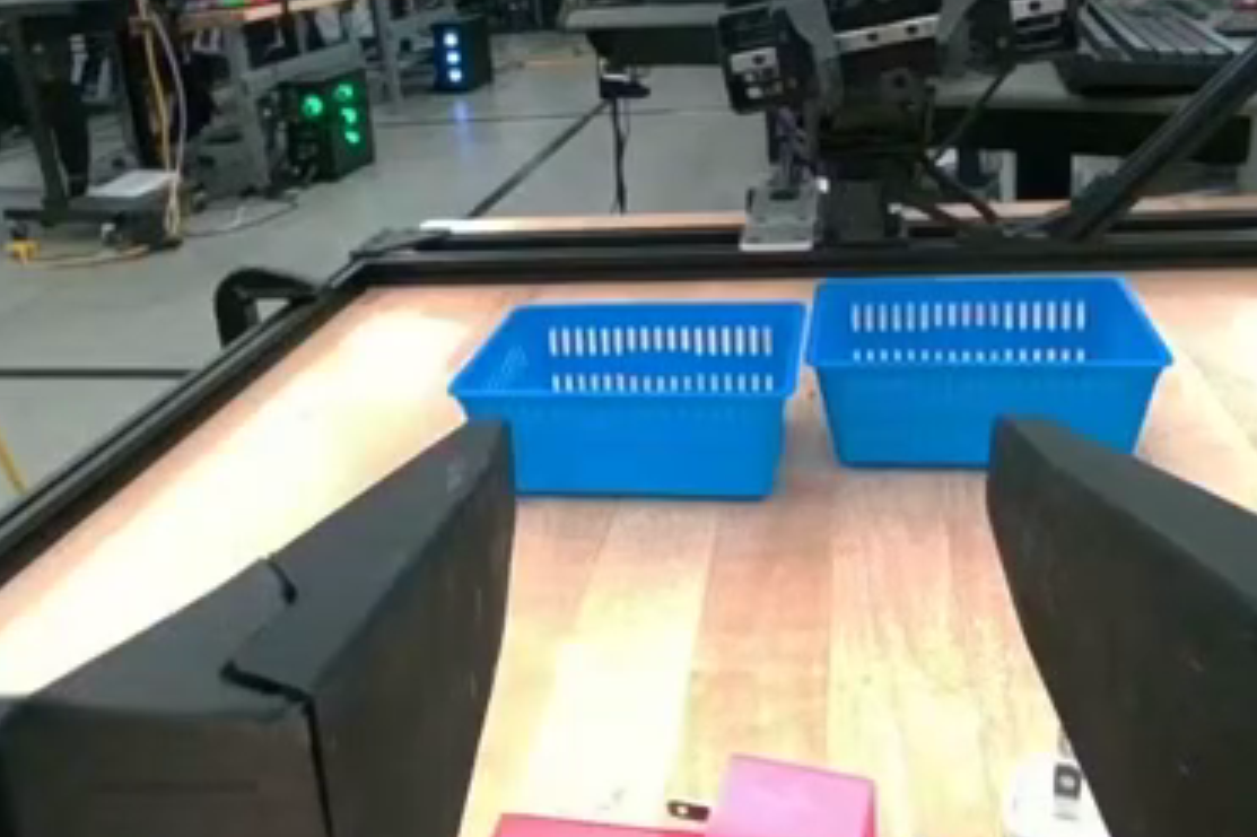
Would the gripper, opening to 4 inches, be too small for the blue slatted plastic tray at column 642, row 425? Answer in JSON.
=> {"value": true}
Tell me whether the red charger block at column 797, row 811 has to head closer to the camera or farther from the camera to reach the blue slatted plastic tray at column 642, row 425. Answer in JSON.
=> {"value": "farther"}
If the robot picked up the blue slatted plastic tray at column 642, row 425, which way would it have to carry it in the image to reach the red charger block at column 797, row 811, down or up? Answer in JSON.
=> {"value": "down"}
